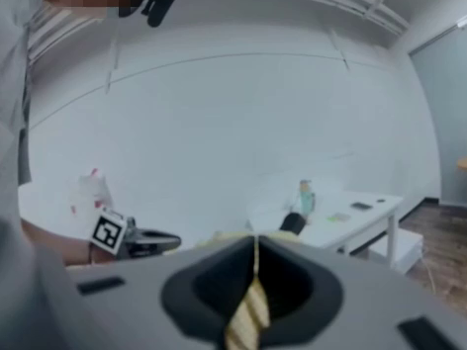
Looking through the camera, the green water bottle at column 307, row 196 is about 99.6 centimetres away.
